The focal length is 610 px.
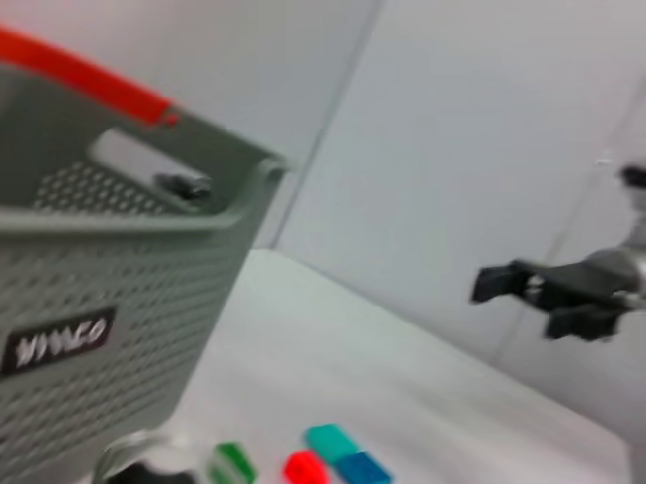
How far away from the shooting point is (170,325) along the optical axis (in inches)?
13.27

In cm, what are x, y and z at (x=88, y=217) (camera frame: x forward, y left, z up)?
(23.6, 8.7, 1.1)

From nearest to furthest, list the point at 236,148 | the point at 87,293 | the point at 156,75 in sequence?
the point at 87,293 → the point at 236,148 → the point at 156,75

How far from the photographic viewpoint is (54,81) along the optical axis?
1.518ft

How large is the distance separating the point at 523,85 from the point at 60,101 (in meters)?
0.638

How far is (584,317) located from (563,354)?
445 millimetres

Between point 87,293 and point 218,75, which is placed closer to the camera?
point 87,293

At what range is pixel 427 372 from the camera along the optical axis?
29.19 inches

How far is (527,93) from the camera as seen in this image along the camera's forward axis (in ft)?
2.841

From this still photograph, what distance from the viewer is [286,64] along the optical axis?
0.789 metres

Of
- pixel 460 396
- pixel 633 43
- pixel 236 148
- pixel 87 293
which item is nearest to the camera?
pixel 87 293

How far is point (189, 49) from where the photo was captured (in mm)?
628

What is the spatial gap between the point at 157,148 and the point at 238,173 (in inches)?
2.82

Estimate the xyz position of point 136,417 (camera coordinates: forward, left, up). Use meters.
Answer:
(0.353, 0.102, -0.098)

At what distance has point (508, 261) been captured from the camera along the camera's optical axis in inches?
34.97

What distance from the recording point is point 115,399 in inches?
12.56

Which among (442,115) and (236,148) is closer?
(236,148)

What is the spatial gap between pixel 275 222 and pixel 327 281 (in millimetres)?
127

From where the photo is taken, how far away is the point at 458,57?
892 mm

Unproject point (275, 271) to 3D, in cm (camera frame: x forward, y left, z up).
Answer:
(88.7, 6.0, -3.7)

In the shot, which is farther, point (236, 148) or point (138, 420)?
point (236, 148)

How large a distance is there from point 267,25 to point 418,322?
479mm

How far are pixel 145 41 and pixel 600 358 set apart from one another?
71.0 centimetres
